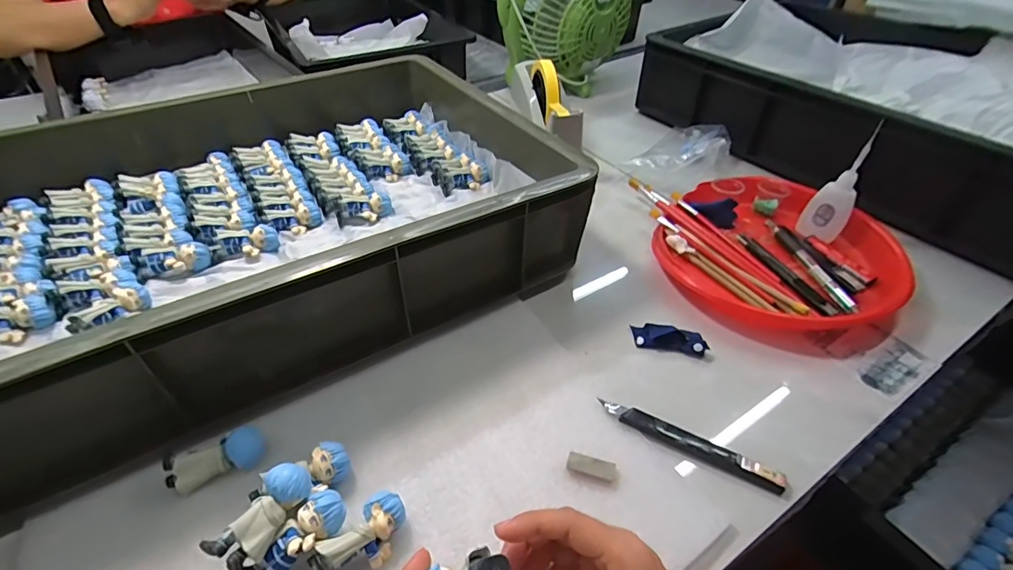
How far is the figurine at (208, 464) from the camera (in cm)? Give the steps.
Edges: (164, 480), (265, 440)
Real size ≈ 7.9 cm
Apparent size = √((265 − 164)² + (480 − 440)²) = 109 px
Focal length ≈ 470 px
Depth = focal length × real size / apparent size = 470 × 7.9 / 109 = 34.1 cm
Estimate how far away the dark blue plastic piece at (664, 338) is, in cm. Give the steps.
Edges: (631, 332), (708, 346)
Real size ≈ 7.3 cm
Apparent size = √((708 − 631)² + (346 − 332)²) = 78 px
Depth = focal length × real size / apparent size = 470 × 7.3 / 78 = 44.0 cm
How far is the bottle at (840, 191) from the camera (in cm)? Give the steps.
Edges: (884, 118), (806, 236)
Real size ≈ 15.6 cm
Apparent size = √((884 − 806)² + (236 − 118)²) = 141 px
Depth = focal length × real size / apparent size = 470 × 15.6 / 141 = 52.0 cm
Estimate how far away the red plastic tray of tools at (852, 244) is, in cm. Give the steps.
Edges: (654, 228), (894, 328)
Real size ≈ 28.4 cm
Apparent size = √((894 − 654)² + (328 − 228)²) = 260 px
Depth = focal length × real size / apparent size = 470 × 28.4 / 260 = 51.3 cm
